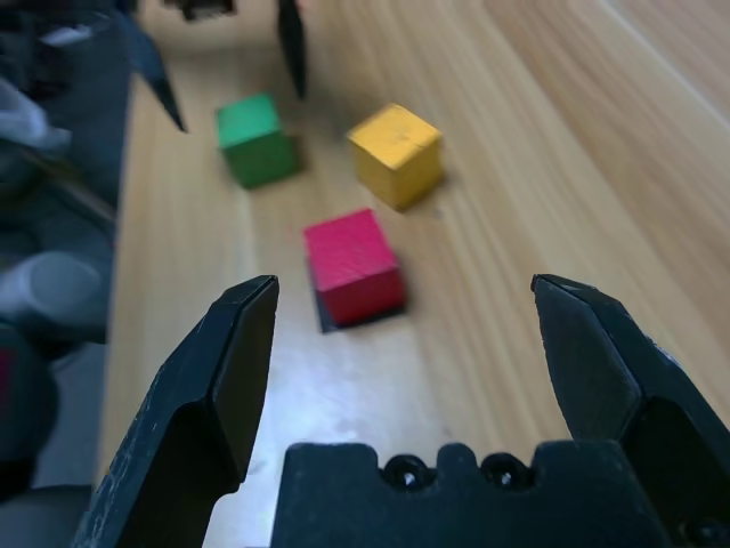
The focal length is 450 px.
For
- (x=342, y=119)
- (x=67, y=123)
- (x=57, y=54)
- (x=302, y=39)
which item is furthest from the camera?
(x=57, y=54)

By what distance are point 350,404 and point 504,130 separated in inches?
8.19

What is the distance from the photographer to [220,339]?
89 mm

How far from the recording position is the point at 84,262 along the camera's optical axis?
465 mm

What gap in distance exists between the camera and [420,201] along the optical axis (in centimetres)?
28.0

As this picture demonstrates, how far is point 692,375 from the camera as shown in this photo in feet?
0.664

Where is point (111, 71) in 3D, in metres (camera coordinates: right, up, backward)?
(-1.087, 0.883, -1.939)

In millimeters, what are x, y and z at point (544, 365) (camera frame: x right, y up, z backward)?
(89, -45, -215)

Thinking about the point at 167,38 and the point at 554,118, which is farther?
the point at 167,38

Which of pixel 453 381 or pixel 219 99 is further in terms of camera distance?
pixel 219 99

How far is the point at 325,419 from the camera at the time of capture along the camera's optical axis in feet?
0.710

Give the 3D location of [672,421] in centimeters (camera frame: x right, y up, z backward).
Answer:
(5.2, -2.5, -7.4)

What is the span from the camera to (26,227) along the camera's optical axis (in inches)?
59.00

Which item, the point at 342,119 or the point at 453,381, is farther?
the point at 342,119

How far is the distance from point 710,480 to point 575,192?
0.750 feet

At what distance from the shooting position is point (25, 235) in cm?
148.4

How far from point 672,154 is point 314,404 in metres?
0.259

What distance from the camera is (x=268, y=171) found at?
301 mm

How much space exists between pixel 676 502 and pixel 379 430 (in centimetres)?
14.9

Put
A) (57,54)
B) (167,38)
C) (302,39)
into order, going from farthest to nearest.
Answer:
(57,54)
(167,38)
(302,39)

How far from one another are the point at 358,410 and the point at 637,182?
8.27 inches

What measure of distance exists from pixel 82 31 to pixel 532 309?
267.8 cm

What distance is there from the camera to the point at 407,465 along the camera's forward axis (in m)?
0.063
